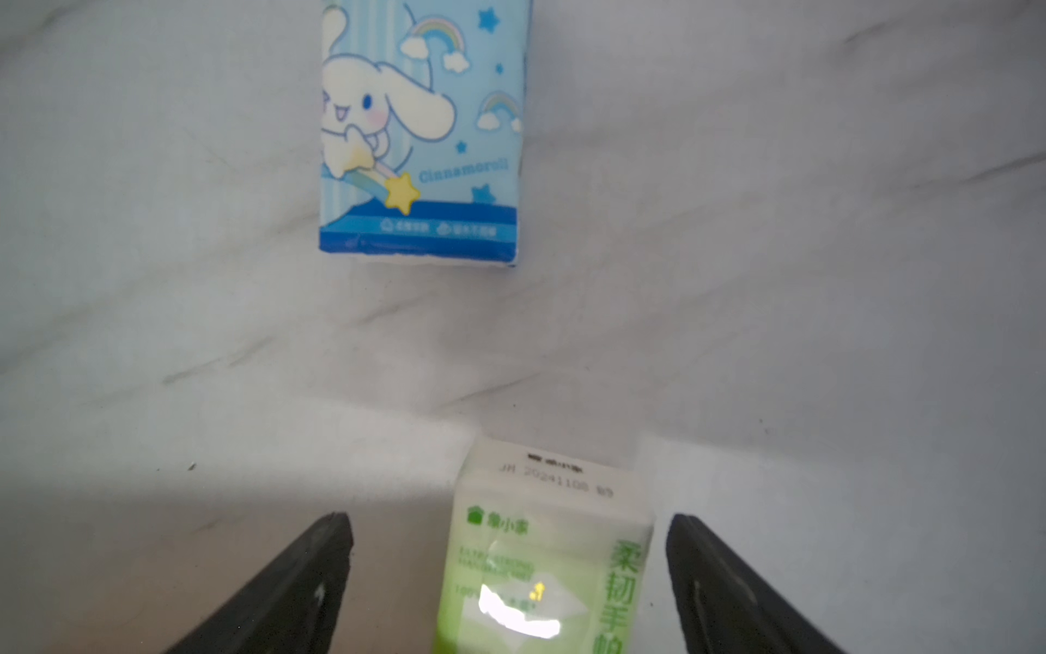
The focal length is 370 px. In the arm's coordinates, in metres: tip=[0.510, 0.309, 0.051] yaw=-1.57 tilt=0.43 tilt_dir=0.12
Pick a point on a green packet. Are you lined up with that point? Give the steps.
Green packet: pixel (553, 519)
Where the gripper would land: (513, 533)
Error right in the picture ≈ 0.011 m
Error up in the picture ≈ 0.004 m
Picture right, in the arm's axes = (cos(yaw), sin(yaw)) = (cos(-1.57), sin(-1.57)) = (0.001, -1.000)
Picture up, in the arm's axes = (-sin(yaw), cos(yaw)) = (1.000, 0.001)
Move = error right × picture right + error up × picture up = 0.011 × (0.001, -1.000) + 0.004 × (1.000, 0.001) = (0.004, -0.011) m
New position = tip + move = (0.510, 0.309) + (0.004, -0.011) = (0.514, 0.298) m
Distance to move = √(0.004² + (-0.011)²) = 0.012 m
Lined up (within 0.02 m)? 0.012 < 0.02, so yes
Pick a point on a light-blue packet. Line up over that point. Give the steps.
Light-blue packet: pixel (423, 62)
Where the gripper would land: (513, 533)
Error right in the picture ≈ -0.021 m
Error up in the picture ≈ 0.109 m
Picture right, in the arm's axes = (cos(yaw), sin(yaw)) = (cos(-1.57), sin(-1.57)) = (0.001, -1.000)
Picture up, in the arm's axes = (-sin(yaw), cos(yaw)) = (1.000, 0.001)
Move = error right × picture right + error up × picture up = -0.021 × (0.001, -1.000) + 0.109 × (1.000, 0.001) = (0.109, 0.021) m
New position = tip + move = (0.510, 0.309) + (0.109, 0.021) = (0.619, 0.330) m
Distance to move = √(0.109² + 0.021²) = 0.111 m
Lined up before the move (within 0.02 m)? 0.111 ≥ 0.02, so no
